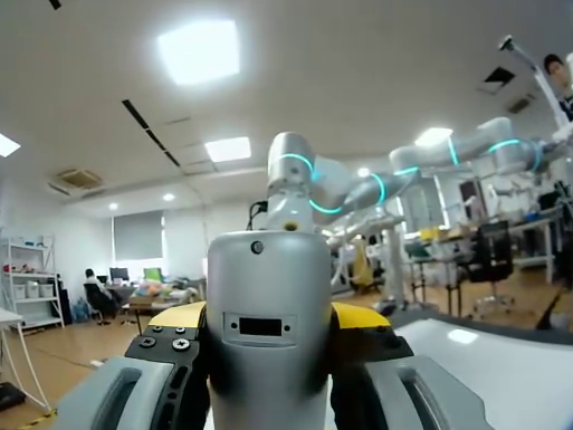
How far from the spot at [316, 64] is the spot at [227, 196]?
A: 11.6 ft B: 19.5 ft
A

Of the spot at [316, 64] and the spot at [361, 84], which is a longer way from the camera?
A: the spot at [316, 64] B: the spot at [361, 84]
B

How far off is the spot at [91, 231] from whoever took this picture?
A: 6.8 ft B: 46.2 ft C: 12.9 ft D: 24.4 ft
C

Is the spot at [338, 72] farther from the camera than the spot at [270, 12], or is it the other way around?
A: the spot at [270, 12] B: the spot at [338, 72]
B

I'd like the distance from the camera to the spot at [227, 196].
A: 16.1 ft B: 10.5 ft C: 24.7 ft D: 6.8 ft
A

Say the depth of the spot at [330, 43].
A: 1.1 ft B: 2.4 ft C: 5.4 ft D: 11.8 ft
C

